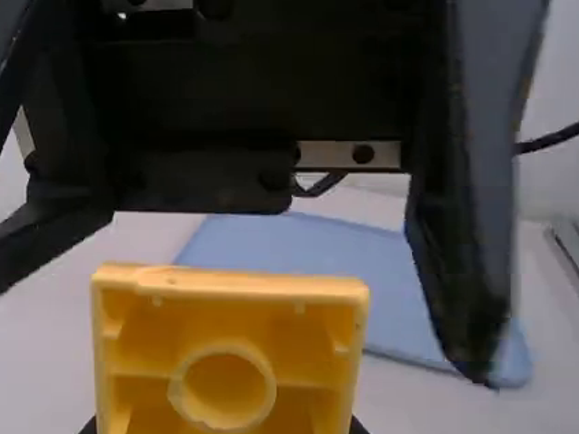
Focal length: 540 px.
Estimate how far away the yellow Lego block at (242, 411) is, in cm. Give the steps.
Real size ≈ 3.3 cm
Edge pixels: (97, 411), (351, 411)
Apparent size = 351 - 97 = 254 px
Distance from the camera = focal length * real size / apparent size = 540 * 3.3 / 254 = 7.0 cm
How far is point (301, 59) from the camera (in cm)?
12.7
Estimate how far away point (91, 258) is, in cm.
63.9
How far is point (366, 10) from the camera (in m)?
0.11
